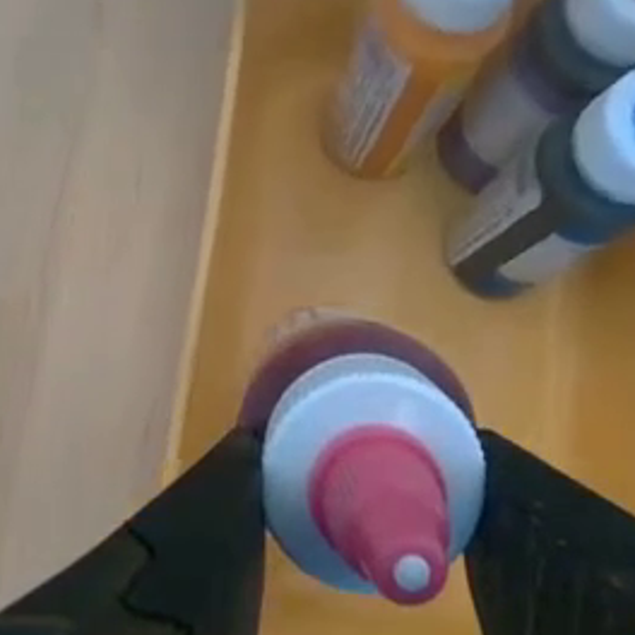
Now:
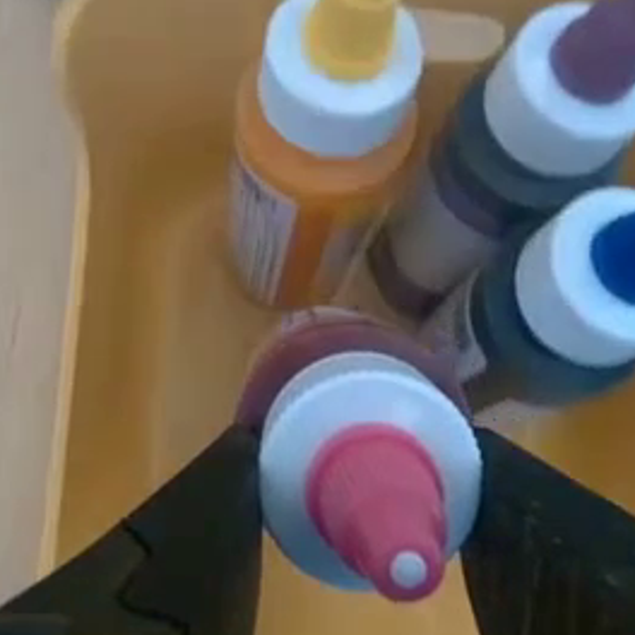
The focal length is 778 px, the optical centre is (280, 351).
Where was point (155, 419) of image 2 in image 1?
[255, 257]
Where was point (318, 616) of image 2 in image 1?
hidden
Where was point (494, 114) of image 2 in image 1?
[573, 9]
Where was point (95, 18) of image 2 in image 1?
out of view
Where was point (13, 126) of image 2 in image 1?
[147, 4]
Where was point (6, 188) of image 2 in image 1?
[139, 57]
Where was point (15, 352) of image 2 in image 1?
[144, 193]
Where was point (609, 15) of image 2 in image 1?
out of view
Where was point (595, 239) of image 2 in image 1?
out of view
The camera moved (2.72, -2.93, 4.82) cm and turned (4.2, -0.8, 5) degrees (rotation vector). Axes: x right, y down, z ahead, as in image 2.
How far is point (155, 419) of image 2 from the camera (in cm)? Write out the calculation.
Match in image 1: (255, 257)
Lens distortion: small
Without the rotation = (255, 257) rotated by (-4.2, 0.8, -5) degrees = (260, 316)
Disparity in x = 260 − 155 = 105 px
Pixels from centre = 260 − 280 = -20 px
Depth = (focal length × move right − pixels from centre × move ahead) ÷ disparity = (778 × 2.72 − (-20) × 4.82) ÷ 105 = (2116.16 − (-96.4)) ÷ 105 = 2212.56 ÷ 105 = 21.1 cm
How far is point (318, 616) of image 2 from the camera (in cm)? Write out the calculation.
Match in image 1: hidden, so can't triangulate
Depth ≈ 19.8 cm
